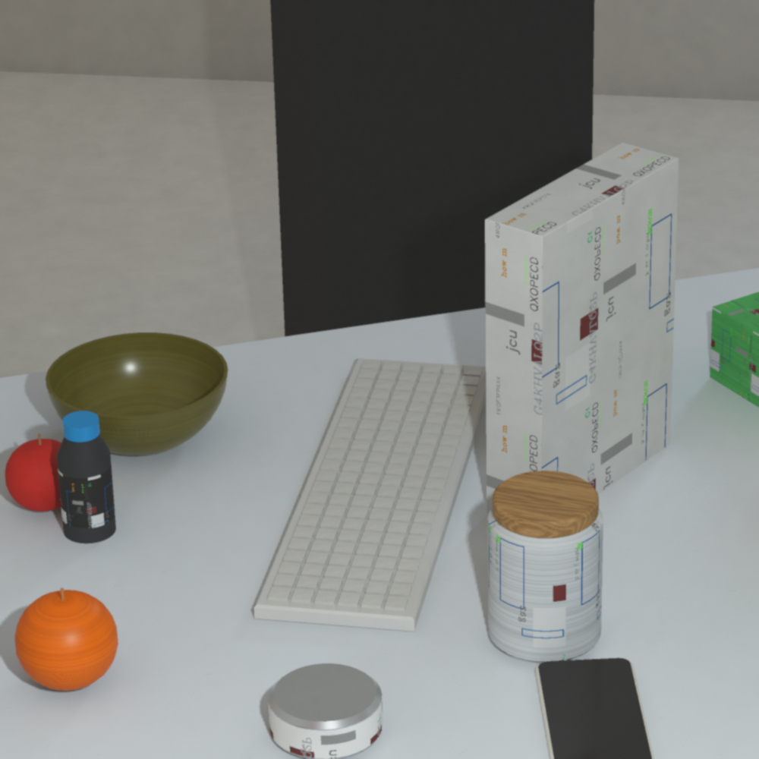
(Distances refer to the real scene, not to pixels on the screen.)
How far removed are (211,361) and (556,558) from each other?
0.516 meters

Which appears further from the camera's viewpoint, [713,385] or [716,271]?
[716,271]

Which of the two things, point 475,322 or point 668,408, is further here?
point 475,322

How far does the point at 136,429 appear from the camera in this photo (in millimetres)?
2443

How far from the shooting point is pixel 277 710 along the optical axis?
2.093 meters

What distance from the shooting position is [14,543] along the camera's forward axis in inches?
93.55

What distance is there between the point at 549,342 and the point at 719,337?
0.334 m

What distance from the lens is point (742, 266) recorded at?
15.288ft

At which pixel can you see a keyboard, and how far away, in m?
(378, 498), 2.396 m

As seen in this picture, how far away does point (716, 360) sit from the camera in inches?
102.12

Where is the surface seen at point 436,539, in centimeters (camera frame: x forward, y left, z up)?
(234.0, -4.7, -13.2)

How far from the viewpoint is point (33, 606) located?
216.2 centimetres

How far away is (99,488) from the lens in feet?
7.722

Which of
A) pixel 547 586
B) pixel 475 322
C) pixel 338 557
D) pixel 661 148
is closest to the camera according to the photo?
pixel 547 586

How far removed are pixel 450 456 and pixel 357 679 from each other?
1.243ft

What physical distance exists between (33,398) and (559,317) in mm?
564

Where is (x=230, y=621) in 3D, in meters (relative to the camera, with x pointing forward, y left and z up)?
(2.263, 0.119, -0.194)

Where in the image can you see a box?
[582,321]

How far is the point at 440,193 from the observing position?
3.452m
